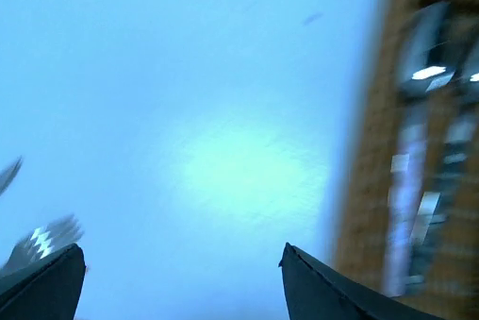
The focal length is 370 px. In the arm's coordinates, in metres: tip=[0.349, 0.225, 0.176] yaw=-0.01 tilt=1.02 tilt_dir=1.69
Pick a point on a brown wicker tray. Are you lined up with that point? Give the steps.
Brown wicker tray: at (460, 293)
Going straight down, the gripper lands at: (233, 257)
Error right in the picture ≈ 0.165 m
Error up in the picture ≈ -0.026 m
Picture right, in the arm's axes = (cos(yaw), sin(yaw)) = (cos(-0.01), sin(-0.01)) = (1.000, -0.010)
Picture up, in the arm's axes = (-sin(yaw), cos(yaw)) = (0.010, 1.000)
Move = error right × picture right + error up × picture up = 0.165 × (1.000, -0.010) + (-0.026) × (0.010, 1.000) = (0.165, -0.028) m
New position = tip + move = (0.349, 0.225) + (0.165, -0.028) = (0.514, 0.197) m
Distance to move = √(0.165² + (-0.028)²) = 0.167 m
Lined up (within 0.02 m)? 0.167 ≥ 0.02, so no
